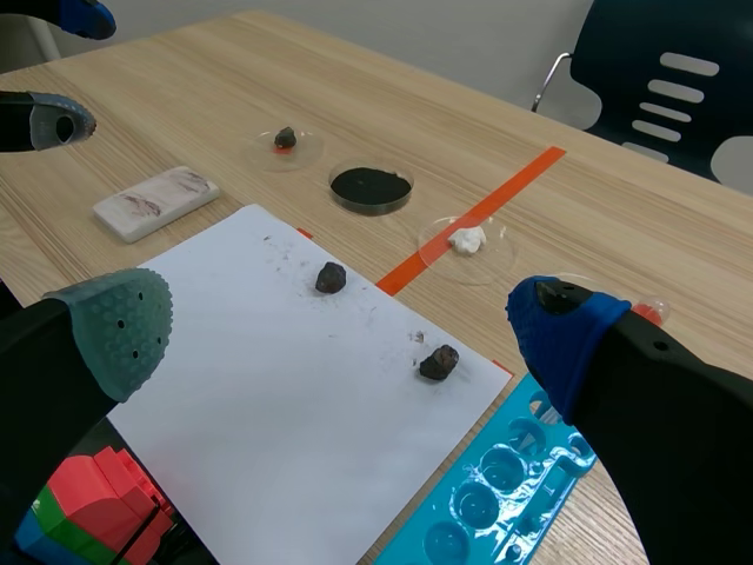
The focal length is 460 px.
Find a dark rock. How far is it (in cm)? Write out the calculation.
Location: (438, 365)
Edges: (427, 377), (454, 349)
Apparent size = √((454 − 427)² + (377 − 349)²) = 39 px
Actual size ≈ 2.8 cm
Depth = focal length × actual size / apparent size = 460 × 2.8 / 39 = 33.0 cm
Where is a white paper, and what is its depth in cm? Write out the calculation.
Location: (286, 423)
Edges: (190, 523), (358, 276)
Apparent size = √((358 − 190)² + (523 − 276)²) = 299 px
Actual size ≈ 21.7 cm
Depth = focal length × actual size / apparent size = 460 × 21.7 / 299 = 33.4 cm
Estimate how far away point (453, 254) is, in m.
0.426
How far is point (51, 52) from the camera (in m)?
1.114
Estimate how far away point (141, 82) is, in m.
0.644
